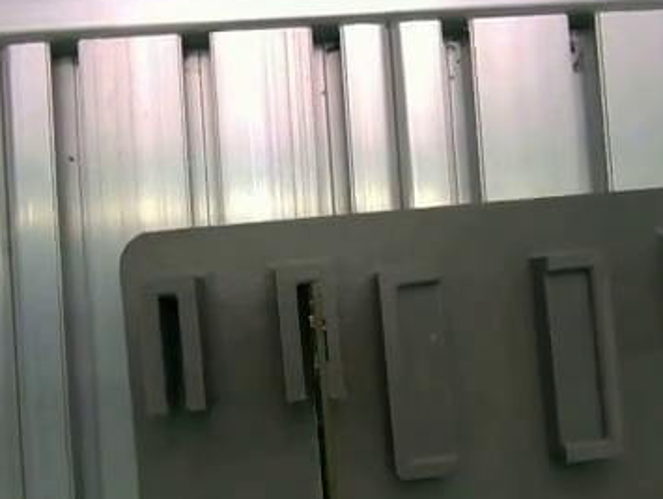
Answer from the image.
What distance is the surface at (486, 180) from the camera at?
22.8 cm.
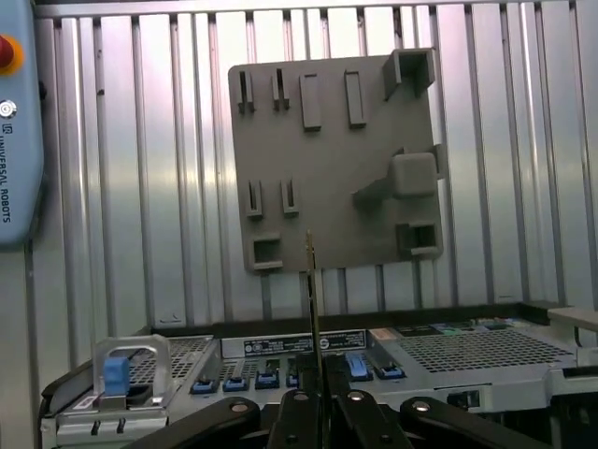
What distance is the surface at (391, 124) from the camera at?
38.6 cm.
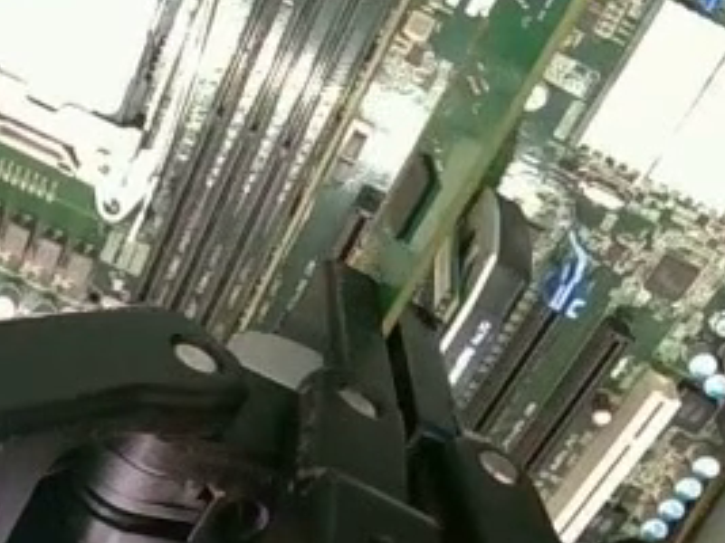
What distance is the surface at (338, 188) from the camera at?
31.3 cm.
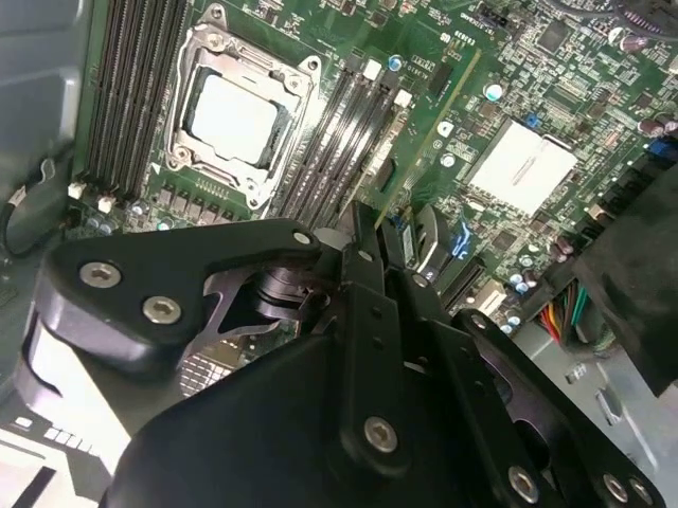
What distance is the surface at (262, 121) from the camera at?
23.9 cm.
